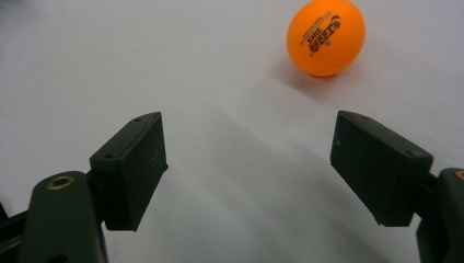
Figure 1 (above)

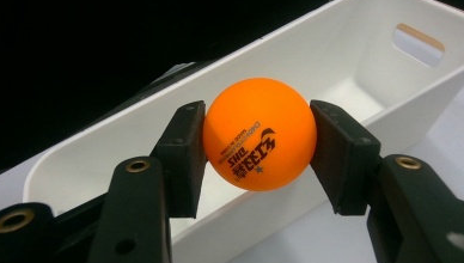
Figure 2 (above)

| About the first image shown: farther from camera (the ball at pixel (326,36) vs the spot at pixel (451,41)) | the spot at pixel (451,41) |
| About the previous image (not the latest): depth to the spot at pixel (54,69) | 20.0 centimetres |
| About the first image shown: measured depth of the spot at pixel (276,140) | 13.0 centimetres |
